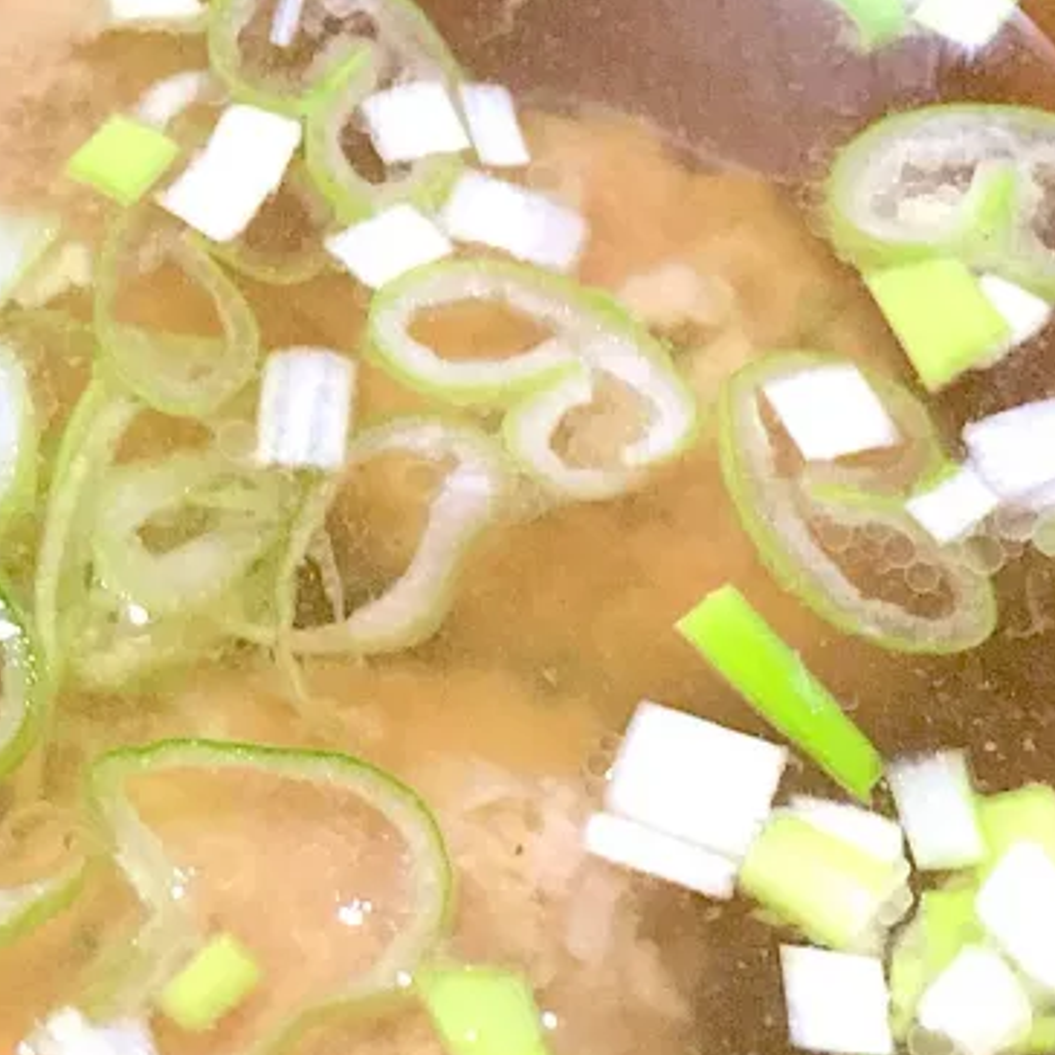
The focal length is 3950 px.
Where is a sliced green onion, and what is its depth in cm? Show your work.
Pixel: (181, 917)
Edge pixels: (97, 969), (444, 844)
Apparent size = √((444 − 97)² + (969 − 844)²) = 369 px
Physical size ≈ 1.7 cm
Depth = focal length × physical size / apparent size = 3950 × 1.7 / 369 = 18.2 cm
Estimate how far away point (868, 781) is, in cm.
19.1
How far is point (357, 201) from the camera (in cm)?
21.0
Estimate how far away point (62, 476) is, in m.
0.195
